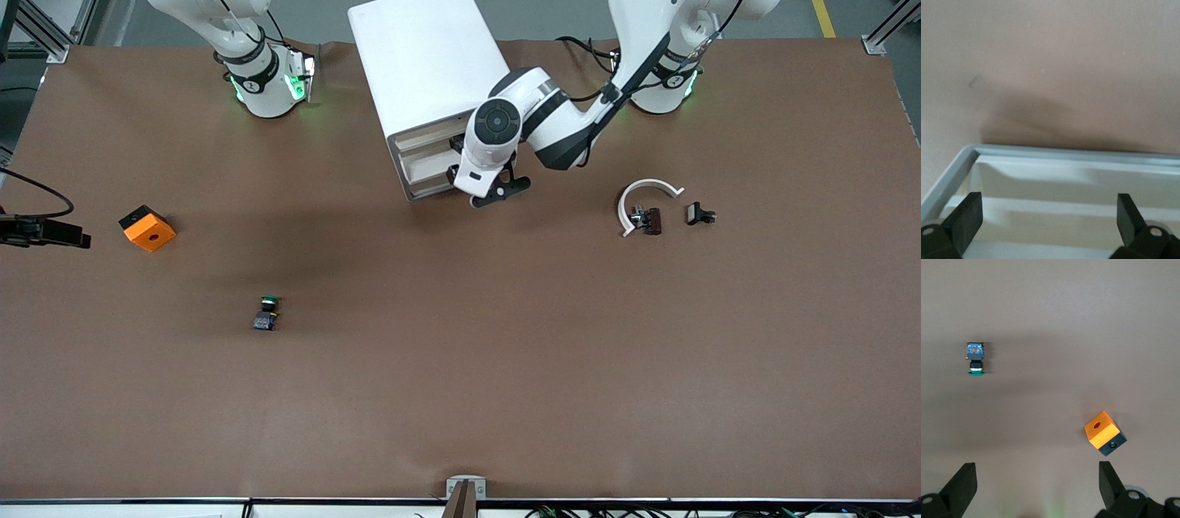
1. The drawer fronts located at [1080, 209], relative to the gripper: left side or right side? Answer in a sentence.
With the gripper as reference, the drawer fronts located at [1080, 209] sits to the right.
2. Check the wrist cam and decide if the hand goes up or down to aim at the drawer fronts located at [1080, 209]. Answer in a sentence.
In this camera frame, the fingers aim at the drawer fronts located at [1080, 209] once they move down.
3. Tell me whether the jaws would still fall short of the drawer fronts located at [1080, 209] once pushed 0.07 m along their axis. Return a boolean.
false
